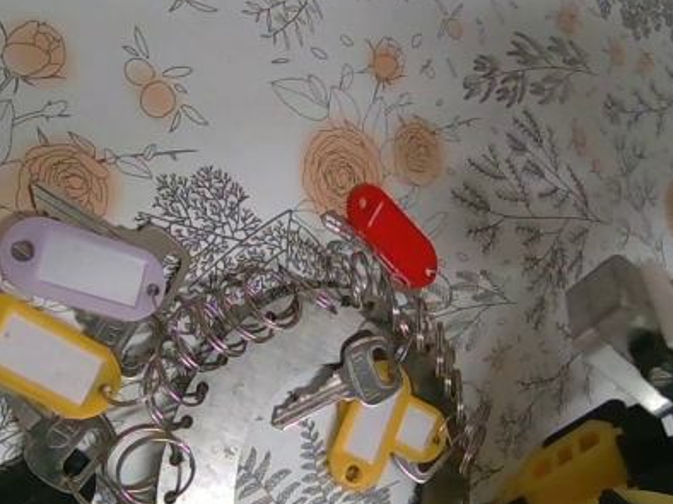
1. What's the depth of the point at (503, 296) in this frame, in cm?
30.7 centimeters
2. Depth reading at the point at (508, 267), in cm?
31.1 centimeters
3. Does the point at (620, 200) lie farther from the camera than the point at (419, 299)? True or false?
True
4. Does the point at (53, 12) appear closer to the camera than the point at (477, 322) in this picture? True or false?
True
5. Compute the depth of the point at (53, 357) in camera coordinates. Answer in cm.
17.8 centimeters
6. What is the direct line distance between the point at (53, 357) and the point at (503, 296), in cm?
20.0 centimeters
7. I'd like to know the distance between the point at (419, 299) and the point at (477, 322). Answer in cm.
3.7 centimeters
